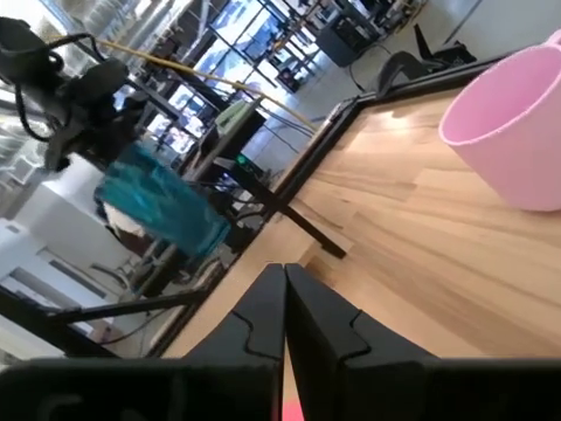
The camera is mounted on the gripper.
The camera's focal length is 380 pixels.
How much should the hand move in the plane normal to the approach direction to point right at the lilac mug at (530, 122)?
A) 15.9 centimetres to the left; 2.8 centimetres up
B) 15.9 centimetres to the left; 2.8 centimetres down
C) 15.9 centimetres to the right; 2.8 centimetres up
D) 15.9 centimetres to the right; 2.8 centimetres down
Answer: C) 15.9 centimetres to the right; 2.8 centimetres up
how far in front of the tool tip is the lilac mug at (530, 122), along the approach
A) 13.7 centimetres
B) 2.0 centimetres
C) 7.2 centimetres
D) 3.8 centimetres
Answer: A) 13.7 centimetres
